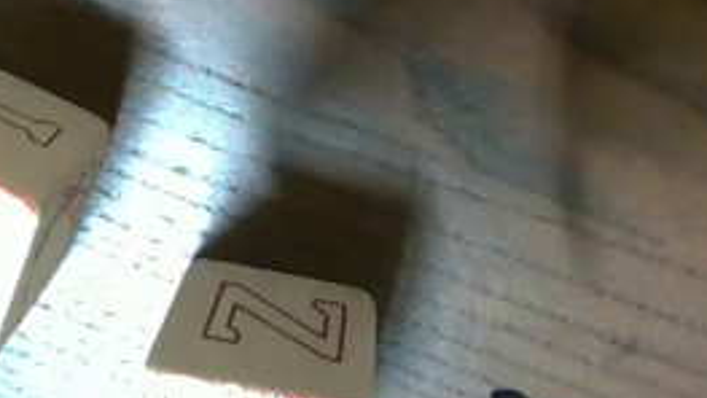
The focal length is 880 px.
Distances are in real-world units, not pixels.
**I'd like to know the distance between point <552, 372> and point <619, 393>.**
1.1 cm

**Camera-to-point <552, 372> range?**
14.2 cm

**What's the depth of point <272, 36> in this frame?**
12.2 cm

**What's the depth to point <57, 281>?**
13.9 cm

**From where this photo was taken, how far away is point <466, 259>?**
13.4 cm

